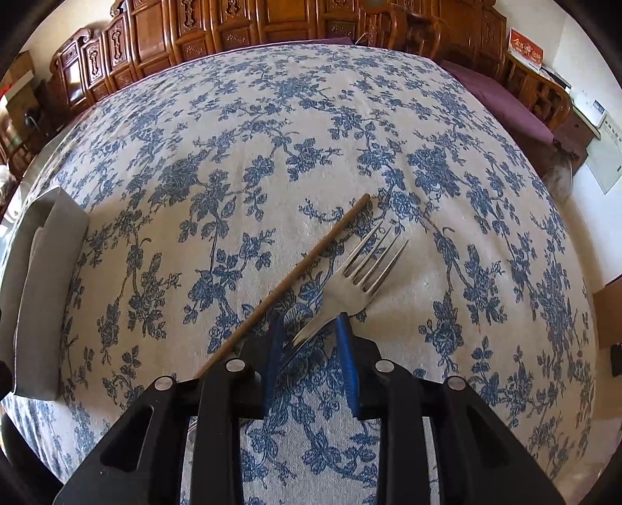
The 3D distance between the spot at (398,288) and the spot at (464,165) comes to 158 millimeters.
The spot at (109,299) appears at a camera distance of 136 millimeters.
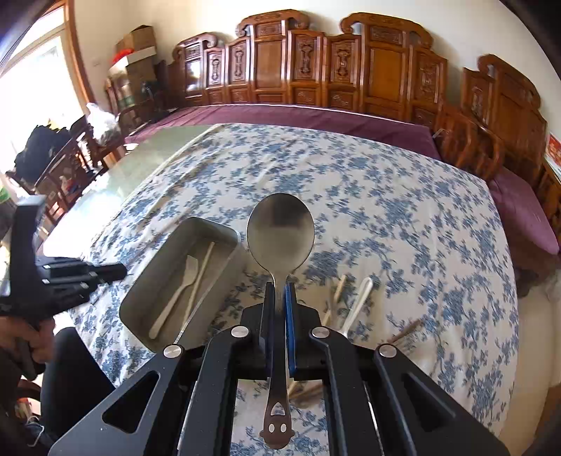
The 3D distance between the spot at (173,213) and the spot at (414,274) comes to 481 millimeters.
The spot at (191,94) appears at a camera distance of 1404 millimeters.
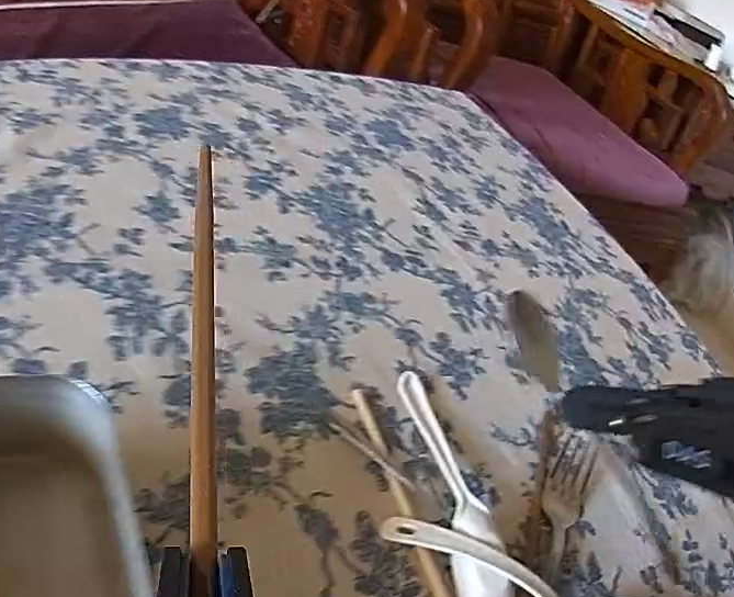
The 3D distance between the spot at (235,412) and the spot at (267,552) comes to 81 millimeters.
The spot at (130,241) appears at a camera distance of 414 millimeters.
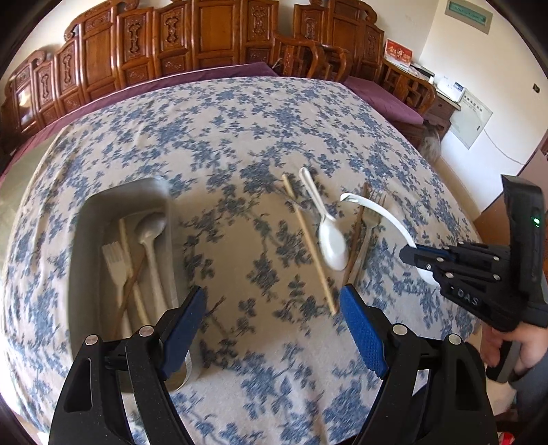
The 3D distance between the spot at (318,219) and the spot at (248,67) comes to 1062 millimeters.
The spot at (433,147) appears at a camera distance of 1252 millimeters.
